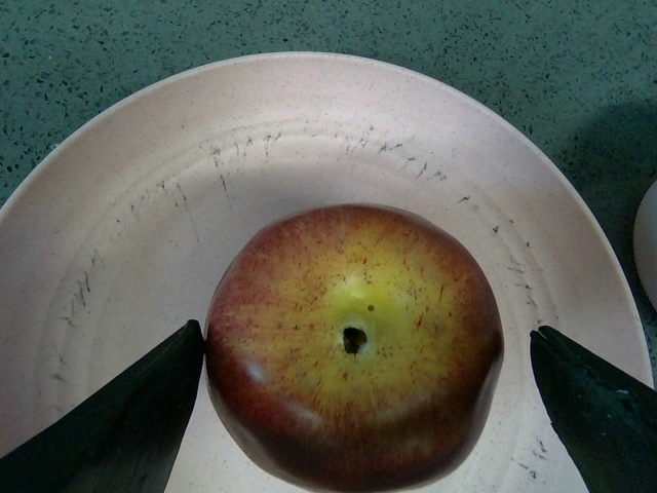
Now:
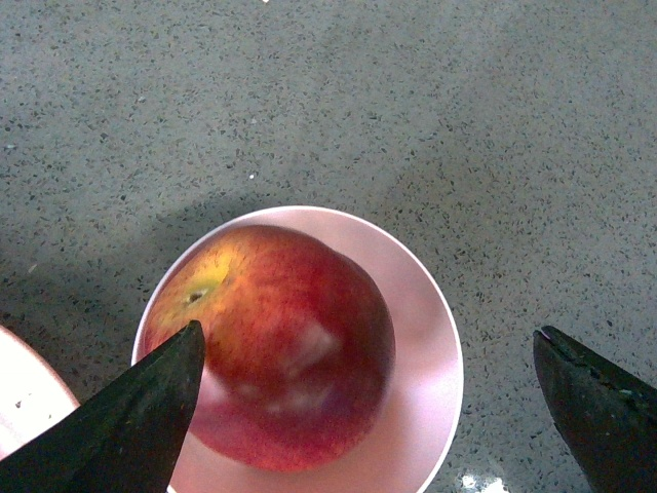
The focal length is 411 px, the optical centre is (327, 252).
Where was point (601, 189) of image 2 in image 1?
out of view
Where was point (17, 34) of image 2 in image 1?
out of view
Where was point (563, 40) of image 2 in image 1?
out of view
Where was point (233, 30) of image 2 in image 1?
out of view
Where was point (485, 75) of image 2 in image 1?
out of view
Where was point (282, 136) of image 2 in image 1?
out of view
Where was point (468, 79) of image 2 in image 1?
out of view
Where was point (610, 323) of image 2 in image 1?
out of view
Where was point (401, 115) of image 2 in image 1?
out of view
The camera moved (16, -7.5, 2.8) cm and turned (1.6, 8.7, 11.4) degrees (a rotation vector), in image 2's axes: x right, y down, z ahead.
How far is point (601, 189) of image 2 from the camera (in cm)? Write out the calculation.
In image 1: out of view, so can't triangulate
Estimated depth ≈ 25.9 cm
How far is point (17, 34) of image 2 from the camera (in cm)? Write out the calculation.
In image 1: out of view, so can't triangulate
Estimated depth ≈ 21.4 cm
